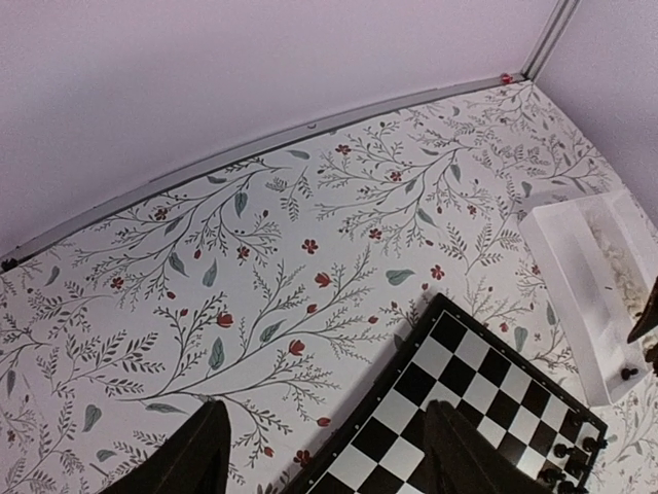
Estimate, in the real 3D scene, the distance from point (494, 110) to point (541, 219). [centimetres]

I get 22.4 centimetres.

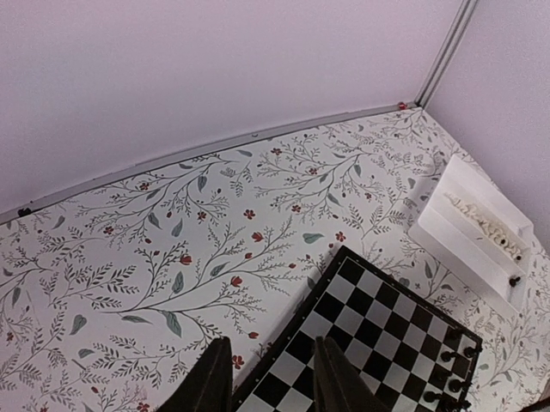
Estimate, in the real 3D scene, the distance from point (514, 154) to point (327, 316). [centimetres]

I get 64.3 centimetres.

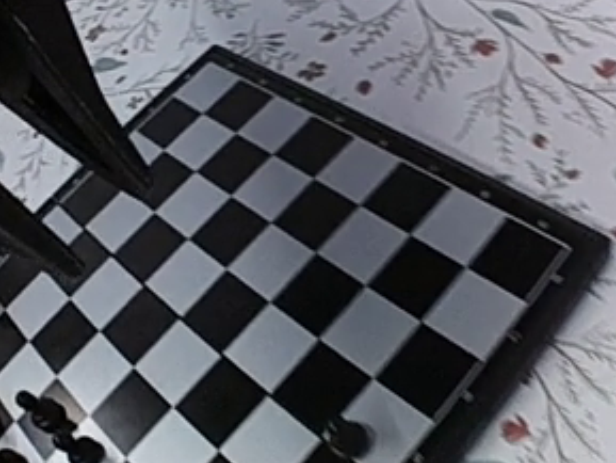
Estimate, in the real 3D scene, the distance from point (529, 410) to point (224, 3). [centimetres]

I get 36.2 centimetres.

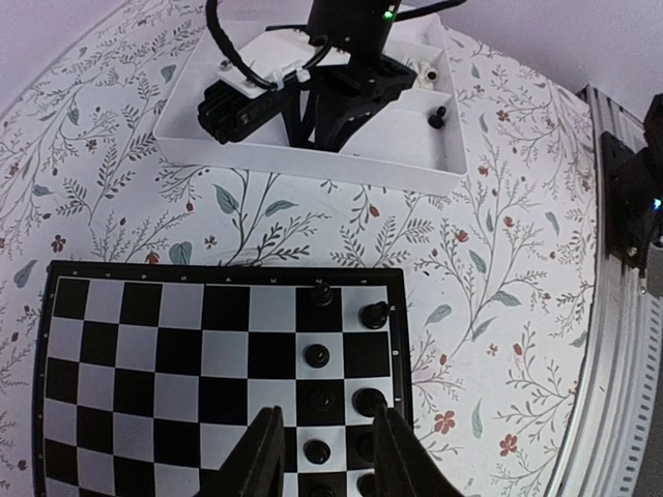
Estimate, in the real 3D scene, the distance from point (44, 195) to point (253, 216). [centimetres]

I get 21.8 centimetres.

